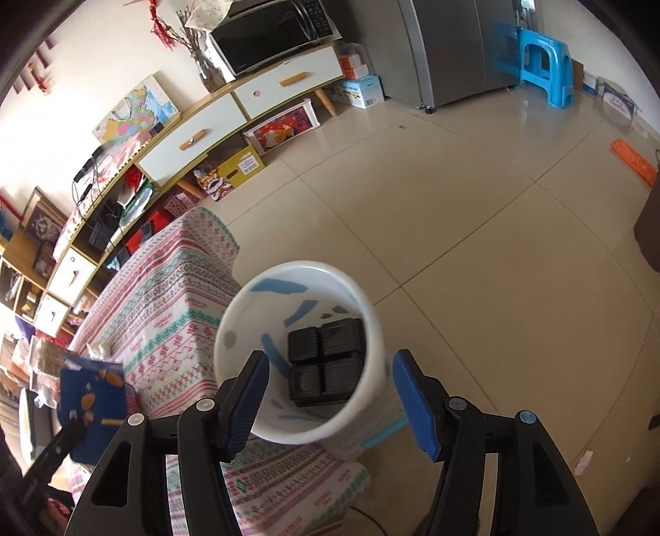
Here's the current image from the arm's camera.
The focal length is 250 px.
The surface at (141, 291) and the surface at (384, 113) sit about 44.8in from each other.
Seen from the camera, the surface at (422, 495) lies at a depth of 13.5in.
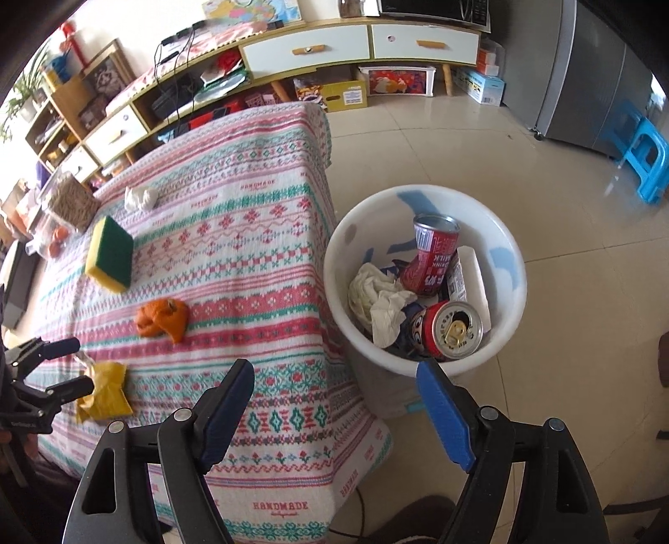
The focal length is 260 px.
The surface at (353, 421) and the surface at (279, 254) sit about 7.8in from each other.
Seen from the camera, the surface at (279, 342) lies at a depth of 7.4in.
